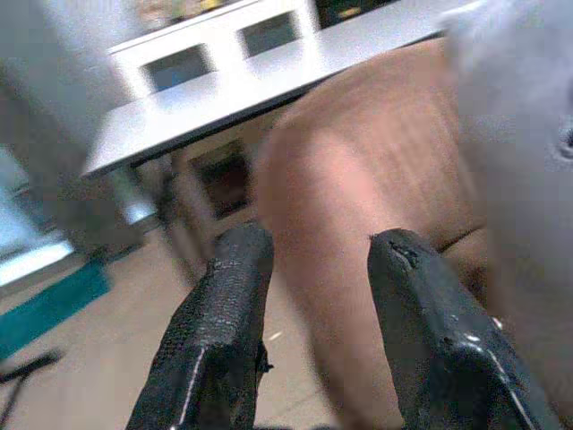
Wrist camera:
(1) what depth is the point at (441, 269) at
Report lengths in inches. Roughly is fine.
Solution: roughly 3 inches
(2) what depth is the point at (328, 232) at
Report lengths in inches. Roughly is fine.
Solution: roughly 17 inches
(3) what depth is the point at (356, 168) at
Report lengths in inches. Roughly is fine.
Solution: roughly 21 inches
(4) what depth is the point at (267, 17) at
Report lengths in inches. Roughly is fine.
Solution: roughly 48 inches
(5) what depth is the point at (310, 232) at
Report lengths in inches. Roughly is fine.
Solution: roughly 17 inches
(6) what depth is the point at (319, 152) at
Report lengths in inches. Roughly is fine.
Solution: roughly 21 inches
